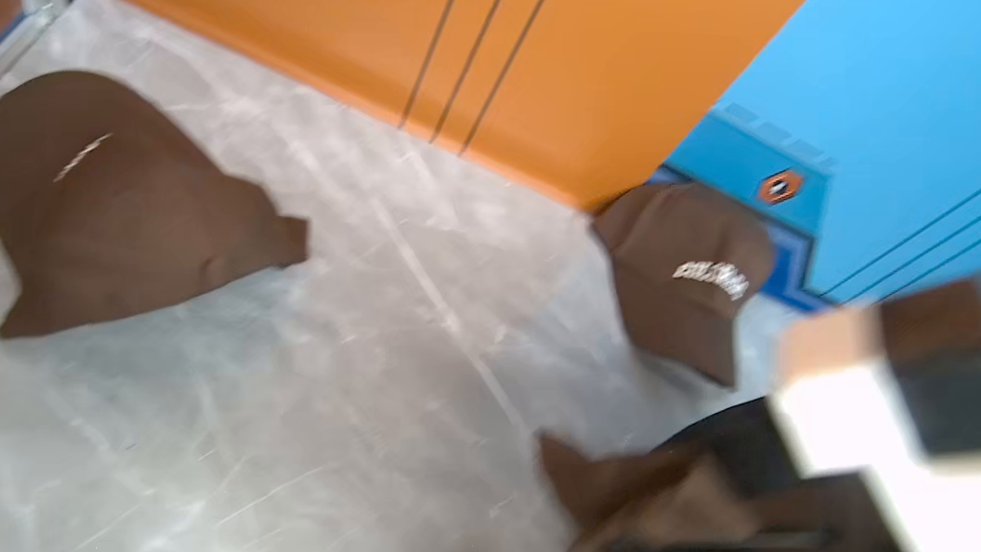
Do you know how wide the brown cap at pixel x=690, y=245 is (inches)? Number only. 6.1
Could you estimate how far the brown cap at pixel x=690, y=245 is from the camera (inches)? Number only. 22.7
